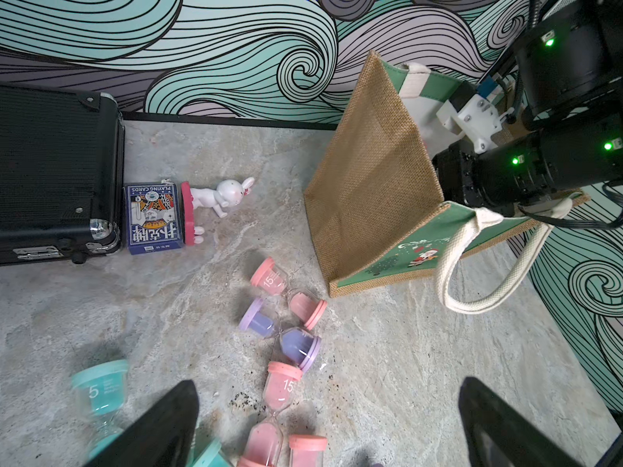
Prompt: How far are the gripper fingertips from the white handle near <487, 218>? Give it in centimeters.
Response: About 20.4 centimeters

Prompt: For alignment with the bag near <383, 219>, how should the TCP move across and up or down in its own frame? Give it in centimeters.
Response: Right 6.1 centimeters and down 2.3 centimeters

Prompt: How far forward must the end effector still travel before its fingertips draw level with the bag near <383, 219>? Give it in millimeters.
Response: About 198 millimeters

